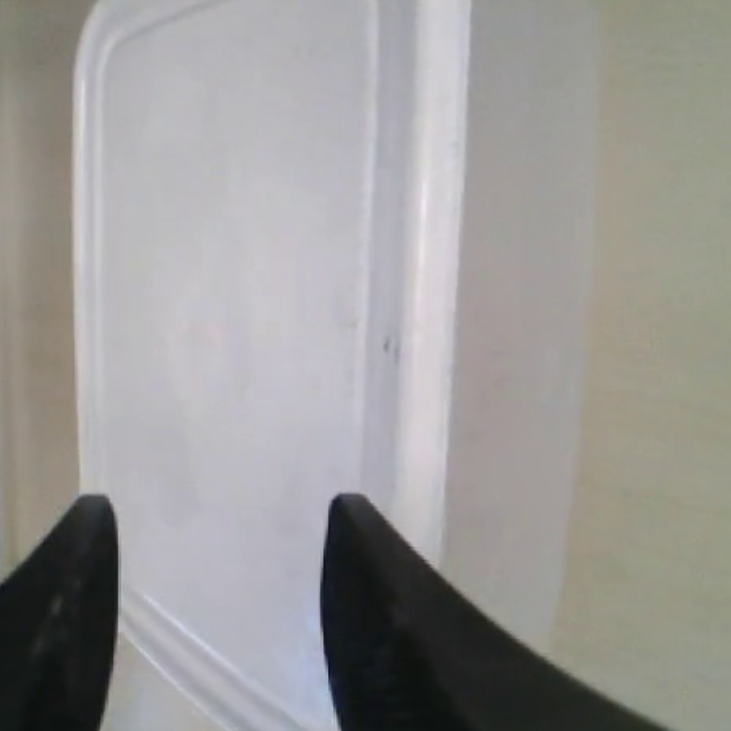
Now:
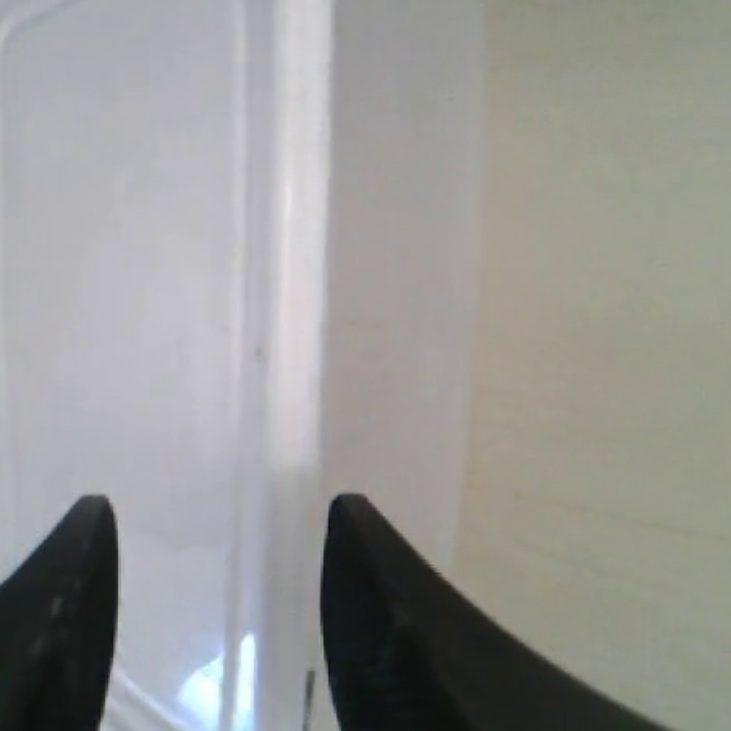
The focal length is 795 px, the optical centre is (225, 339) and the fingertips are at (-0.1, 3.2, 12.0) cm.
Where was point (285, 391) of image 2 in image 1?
[415, 386]
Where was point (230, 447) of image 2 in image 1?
[351, 440]
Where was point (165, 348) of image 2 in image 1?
[280, 343]
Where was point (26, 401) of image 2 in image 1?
[125, 393]
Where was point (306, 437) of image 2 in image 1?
[436, 432]
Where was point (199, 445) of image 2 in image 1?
[317, 438]
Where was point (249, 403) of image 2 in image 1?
[375, 395]
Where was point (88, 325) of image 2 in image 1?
[194, 319]
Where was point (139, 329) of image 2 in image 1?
[251, 324]
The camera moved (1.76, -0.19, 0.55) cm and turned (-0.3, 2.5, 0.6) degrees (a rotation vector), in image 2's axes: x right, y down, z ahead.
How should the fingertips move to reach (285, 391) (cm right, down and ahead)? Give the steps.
In image 1: (415, 386)
Lens distortion: small
Without the rotation = (415, 386) rotated by (0.3, -2.5, -0.6) degrees = (379, 380)
Shift in x = 379 − 285 = 94 px
Pixels from centre = 379 − 225 = 154 px
Depth = (focal length × move right − pixels from centre × move ahead) ÷ shift = (795 × 1.76 − 154 × 0.55) ÷ 94 = (1399.2 − 84.7) ÷ 94 = 1314.5 ÷ 94 = 14.0 cm
Right of the camera = (x − centre x) × depth ÷ focal length = (285 − 225) × 14.0 ÷ 795 = 1.1 cm
Down from the camera = (y − centre y) × depth ÷ focal length = (391 − 339) × 14.0 ÷ 795 = 0.9 cm
Offset = (right, down, depth) − fingertips = (1.1, 0.9, 14.0) − (-0.1, 3.2, 12.0) = (1.2, -2.3, 2.0) cm
If I closed now, would that point be between the fingertips? no
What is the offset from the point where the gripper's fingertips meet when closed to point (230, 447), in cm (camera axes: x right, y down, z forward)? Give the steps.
In image 1: (351, 440)
Lens distortion: small
Without the rotation = (351, 440) rotated by (0.3, -2.5, -0.6) degrees = (317, 434)
Shift in x = 317 − 230 = 87 px
Pixels from centre = 317 − 225 = 92 px
Depth = (focal length × move right − pixels from centre × move ahead) ÷ shift = (795 × 1.76 − 92 × 0.55) ÷ 87 = (1399.2 − 50.6) ÷ 87 = 1348.6 ÷ 87 = 15.5 cm
Right of the camera = (x − centre x) × depth ÷ focal length = (230 − 225) × 15.5 ÷ 795 = 0.1 cm
Down from the camera = (y − centre y) × depth ÷ focal length = (447 − 339) × 15.5 ÷ 795 = 2.1 cm
Offset = (right, down, depth) − fingertips = (0.1, 2.1, 15.5) − (-0.1, 3.2, 12.0) = (0.2, -1.1, 3.5) cm
If I closed now, would that point be between the fingertips? no
